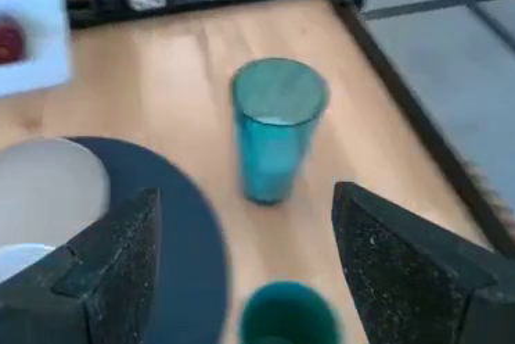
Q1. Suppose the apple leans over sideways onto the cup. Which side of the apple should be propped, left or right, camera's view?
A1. Right.

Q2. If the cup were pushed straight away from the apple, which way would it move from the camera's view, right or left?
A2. Right.

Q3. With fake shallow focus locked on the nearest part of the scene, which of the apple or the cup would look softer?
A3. The apple.

